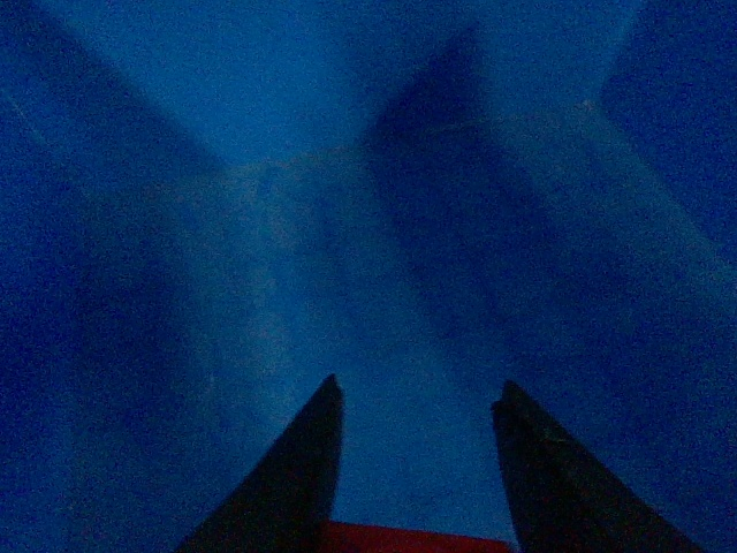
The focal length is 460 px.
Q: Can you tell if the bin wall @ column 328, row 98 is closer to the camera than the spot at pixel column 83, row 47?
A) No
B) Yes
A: A
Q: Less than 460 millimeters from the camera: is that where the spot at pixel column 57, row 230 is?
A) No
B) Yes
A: B
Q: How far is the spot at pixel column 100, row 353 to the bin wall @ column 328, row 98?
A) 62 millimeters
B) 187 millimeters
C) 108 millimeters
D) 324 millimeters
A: B
